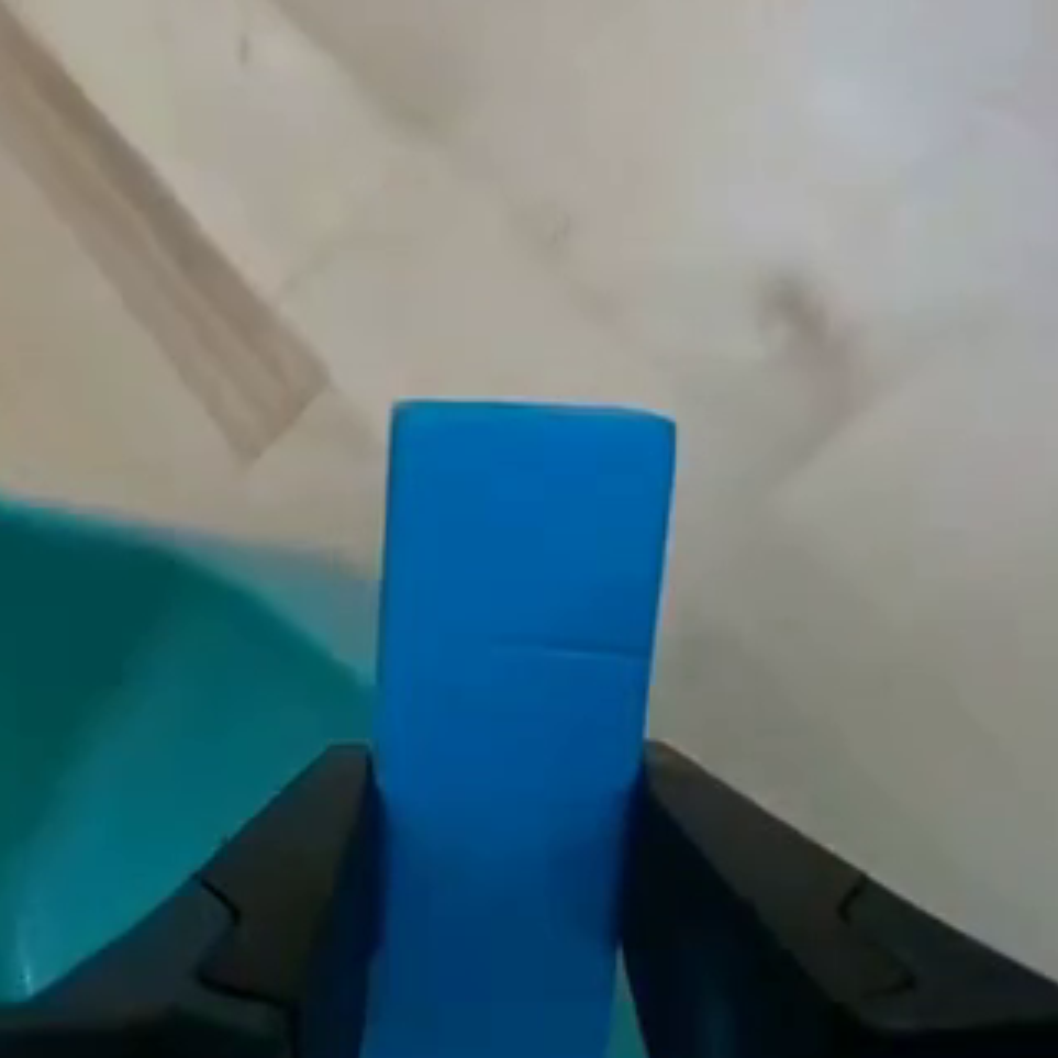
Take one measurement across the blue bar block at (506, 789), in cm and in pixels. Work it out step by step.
Real size ≈ 2.2 cm
Opposite edges: (380, 781), (627, 797)
Size in pixels = sqrt((627 - 380)^2 + (797 - 781)^2) = 248 px
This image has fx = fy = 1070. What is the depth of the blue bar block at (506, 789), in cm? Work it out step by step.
Depth = focal length * real size / size in pixels = 1070 * 2.2 / 248 = 9.5 cm
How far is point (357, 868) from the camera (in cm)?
8.1
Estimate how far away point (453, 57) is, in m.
0.207
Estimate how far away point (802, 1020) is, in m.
0.063
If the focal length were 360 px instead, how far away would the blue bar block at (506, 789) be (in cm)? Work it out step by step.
Depth = focal length * real size / size in pixels = 360 * 2.2 / 248 = 3.2 cm
